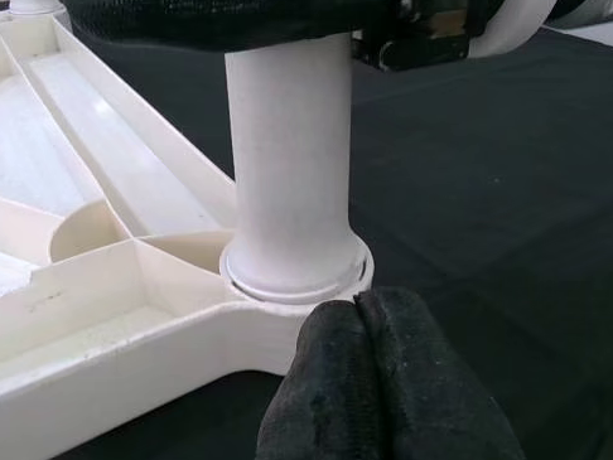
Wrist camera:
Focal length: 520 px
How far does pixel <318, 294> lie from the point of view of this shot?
Somewhere near 17.4 centimeters.
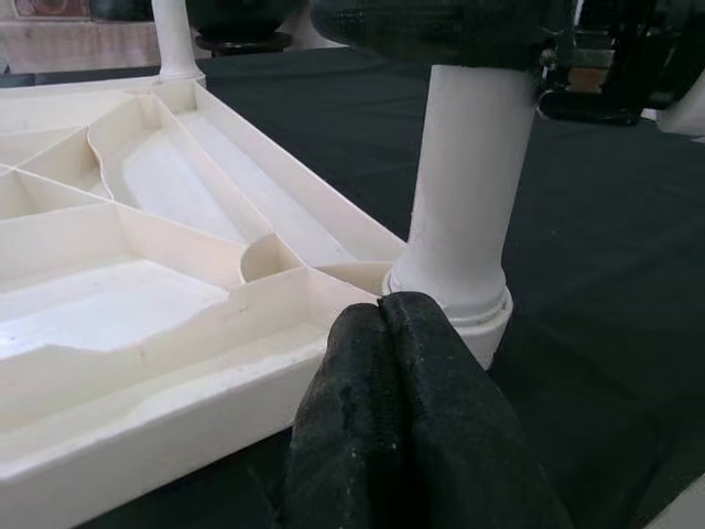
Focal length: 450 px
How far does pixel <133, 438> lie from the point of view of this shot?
Somewhere near 11.7 centimeters.
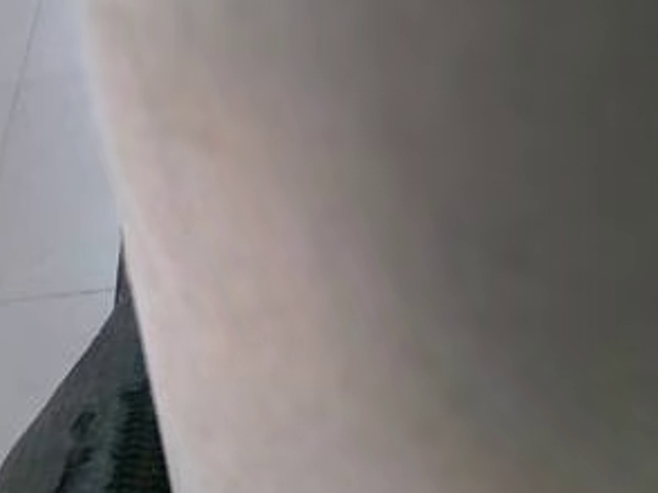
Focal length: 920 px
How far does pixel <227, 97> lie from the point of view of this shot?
Somewhere near 5.0 centimeters.
